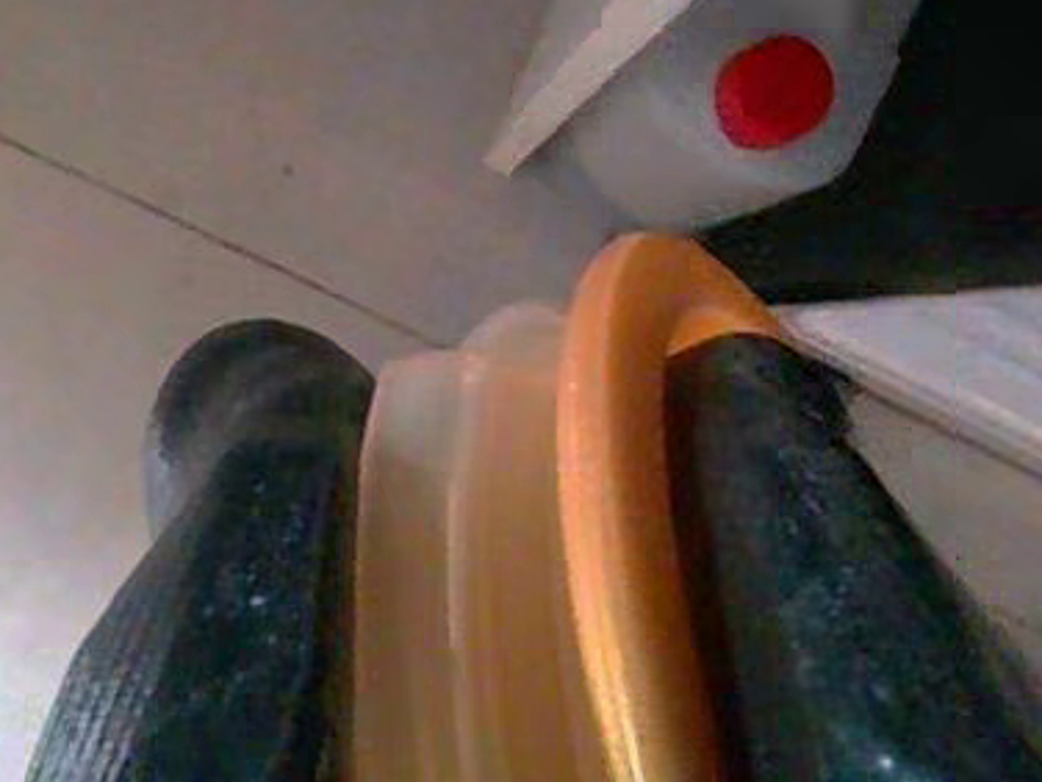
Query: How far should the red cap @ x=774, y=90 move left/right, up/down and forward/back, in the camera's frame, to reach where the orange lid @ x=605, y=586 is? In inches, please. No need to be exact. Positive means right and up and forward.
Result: [-5, -4, -15]
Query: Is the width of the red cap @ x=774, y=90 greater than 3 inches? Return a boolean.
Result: false
